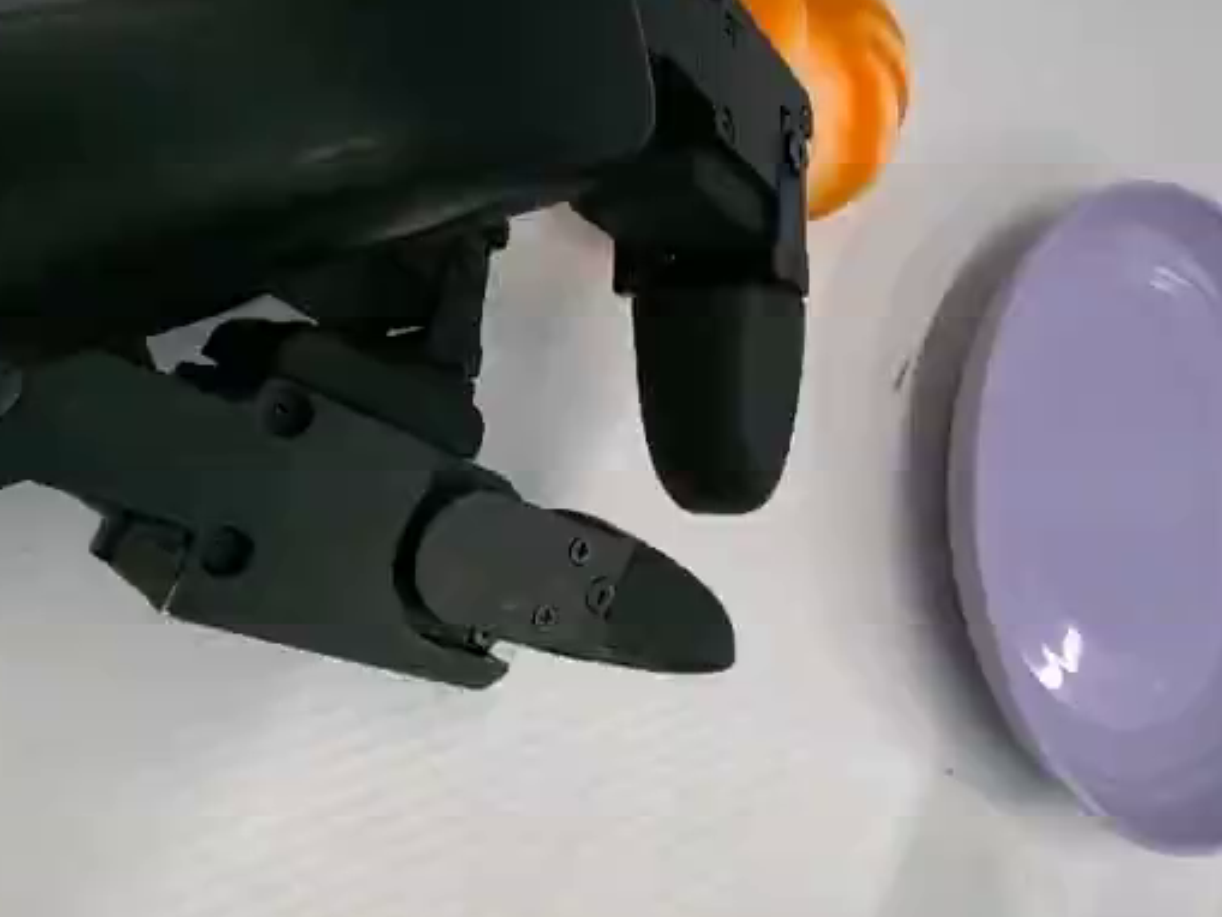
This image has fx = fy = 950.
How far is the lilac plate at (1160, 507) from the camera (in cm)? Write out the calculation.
True size ≈ 19.4 cm
Edges: (1158, 186), (1158, 848)
Size in pixels = 848 − 186 = 662 px
Depth = focal length × true size ÷ size in pixels = 950 × 19.4 ÷ 662 = 27.8 cm
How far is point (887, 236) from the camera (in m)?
0.259
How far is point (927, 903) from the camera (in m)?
0.248
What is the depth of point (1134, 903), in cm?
28.8
